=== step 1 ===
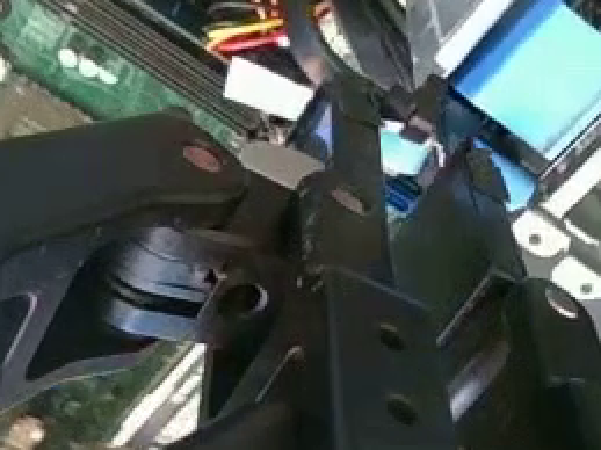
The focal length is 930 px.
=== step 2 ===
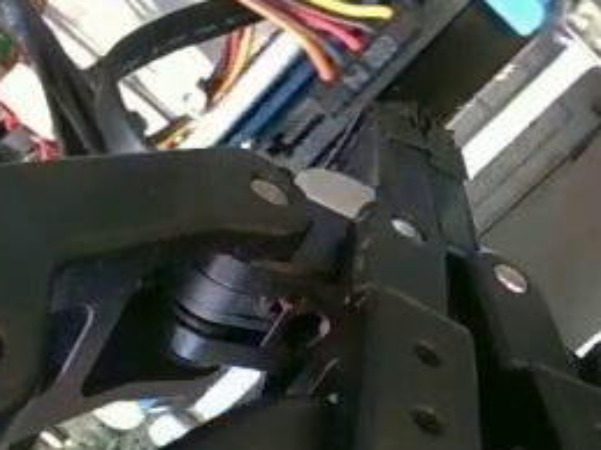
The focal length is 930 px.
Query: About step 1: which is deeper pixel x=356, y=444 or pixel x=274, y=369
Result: pixel x=274, y=369
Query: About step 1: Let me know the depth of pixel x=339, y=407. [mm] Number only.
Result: 78
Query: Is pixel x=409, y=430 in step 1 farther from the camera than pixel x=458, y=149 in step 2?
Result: No
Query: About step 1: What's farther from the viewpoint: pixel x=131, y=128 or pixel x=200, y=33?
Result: pixel x=200, y=33
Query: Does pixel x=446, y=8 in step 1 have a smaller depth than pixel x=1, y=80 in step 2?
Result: Yes
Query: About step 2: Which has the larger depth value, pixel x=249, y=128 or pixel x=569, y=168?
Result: pixel x=569, y=168
